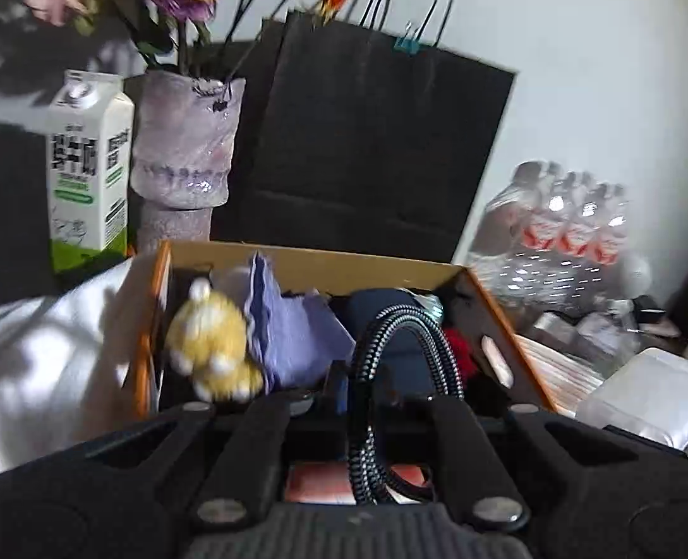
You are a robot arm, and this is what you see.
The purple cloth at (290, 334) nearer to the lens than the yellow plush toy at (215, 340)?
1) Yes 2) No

2

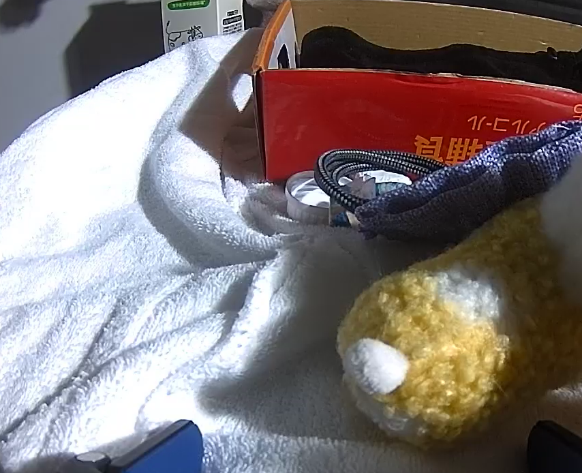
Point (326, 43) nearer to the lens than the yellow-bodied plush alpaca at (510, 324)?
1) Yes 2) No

2

